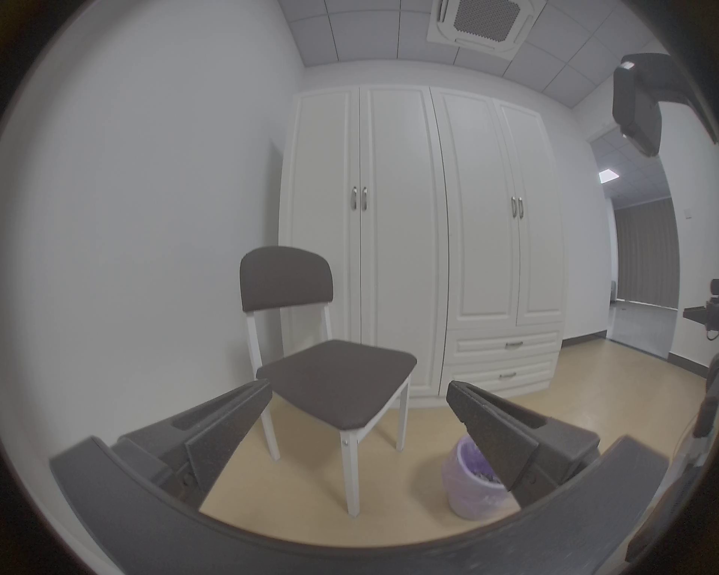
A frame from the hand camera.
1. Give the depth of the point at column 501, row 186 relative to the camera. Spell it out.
seven hundred sixty-six millimetres
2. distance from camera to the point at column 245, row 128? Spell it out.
seven hundred seventy-six millimetres
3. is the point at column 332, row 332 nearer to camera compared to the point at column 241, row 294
no
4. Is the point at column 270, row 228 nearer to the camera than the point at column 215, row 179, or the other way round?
the point at column 215, row 179
